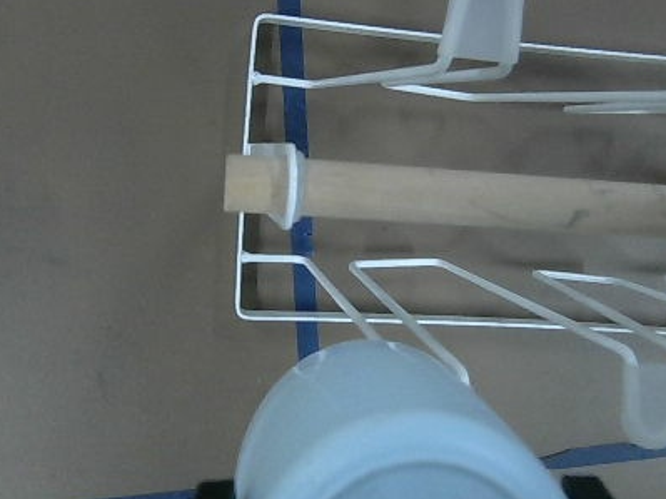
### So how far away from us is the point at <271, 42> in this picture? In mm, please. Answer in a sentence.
The distance between the lens and the point at <271, 42> is 339 millimetres.

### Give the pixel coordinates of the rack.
<276, 194>

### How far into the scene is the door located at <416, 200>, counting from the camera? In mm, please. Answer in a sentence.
There isn't a door in this view.

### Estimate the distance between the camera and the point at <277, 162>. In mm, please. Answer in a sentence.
From the look of it, the point at <277, 162> is 174 millimetres from the camera.

